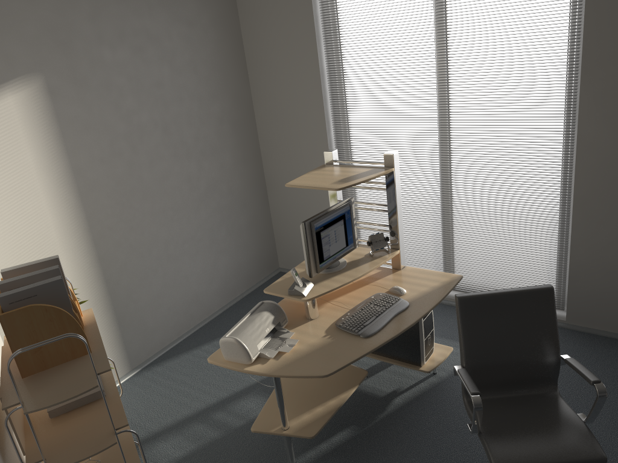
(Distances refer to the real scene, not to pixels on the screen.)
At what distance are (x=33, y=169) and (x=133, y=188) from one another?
77cm

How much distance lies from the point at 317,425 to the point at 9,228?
7.39 ft

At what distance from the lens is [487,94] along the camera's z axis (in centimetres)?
387

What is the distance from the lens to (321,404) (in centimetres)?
322

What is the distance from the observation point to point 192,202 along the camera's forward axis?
459 centimetres

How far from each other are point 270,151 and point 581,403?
332 cm

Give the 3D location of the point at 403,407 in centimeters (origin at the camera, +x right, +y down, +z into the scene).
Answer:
(62, 116, 351)

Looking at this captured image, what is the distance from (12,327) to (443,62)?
3.41 meters

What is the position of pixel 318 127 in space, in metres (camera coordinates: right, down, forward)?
(0.08, -0.92, 4.74)

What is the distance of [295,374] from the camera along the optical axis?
280 centimetres

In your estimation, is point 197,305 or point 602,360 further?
point 197,305

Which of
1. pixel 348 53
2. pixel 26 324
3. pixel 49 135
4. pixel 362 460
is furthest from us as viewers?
pixel 348 53

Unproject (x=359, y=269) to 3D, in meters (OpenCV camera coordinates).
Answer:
(0.33, 0.25, 3.48)

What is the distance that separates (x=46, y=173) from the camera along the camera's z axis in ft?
11.5

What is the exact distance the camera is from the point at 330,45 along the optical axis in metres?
4.44

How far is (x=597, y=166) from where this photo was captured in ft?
11.7

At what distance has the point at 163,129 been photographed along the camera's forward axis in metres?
4.24

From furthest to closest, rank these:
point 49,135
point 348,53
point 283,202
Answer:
point 283,202, point 348,53, point 49,135

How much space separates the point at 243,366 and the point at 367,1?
114 inches

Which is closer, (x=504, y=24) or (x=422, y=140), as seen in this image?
(x=504, y=24)

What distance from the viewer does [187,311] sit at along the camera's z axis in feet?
15.4

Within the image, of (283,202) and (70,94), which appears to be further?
(283,202)

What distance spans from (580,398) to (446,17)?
273 cm
